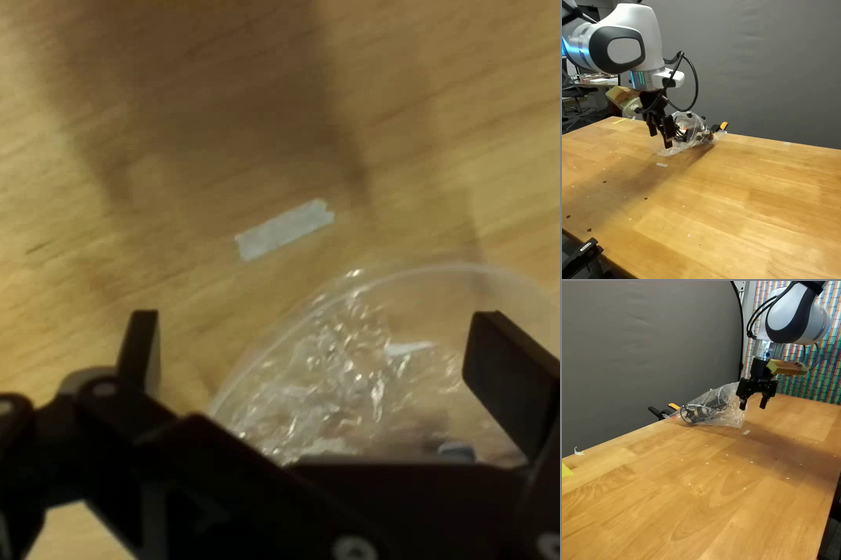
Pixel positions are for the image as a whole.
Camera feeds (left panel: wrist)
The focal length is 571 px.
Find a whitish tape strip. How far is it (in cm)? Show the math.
Pixel: (283, 230)
Edges: (237, 251), (327, 208)
Size in the image = √((327 - 237)² + (251 - 208)²) = 100 px
Real size ≈ 4.0 cm
Distance from the camera = focal length × real size / size in the image = 571 × 4.0 / 100 = 22.8 cm
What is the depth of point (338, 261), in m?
0.242
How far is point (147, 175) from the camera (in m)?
0.217
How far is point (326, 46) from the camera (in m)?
0.205
